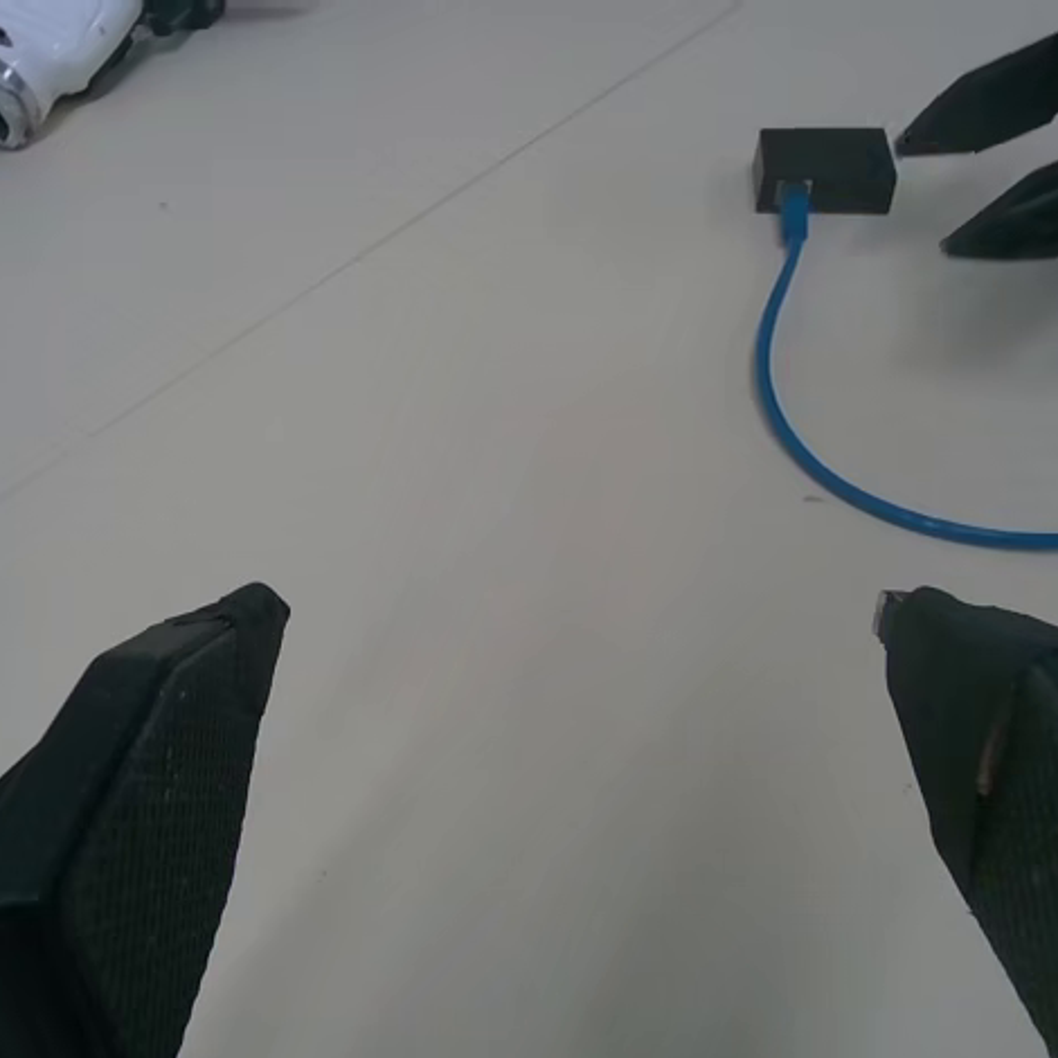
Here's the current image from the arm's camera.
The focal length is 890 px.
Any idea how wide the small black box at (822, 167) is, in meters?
0.052 m
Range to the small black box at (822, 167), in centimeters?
Its depth is about 33.5 cm.
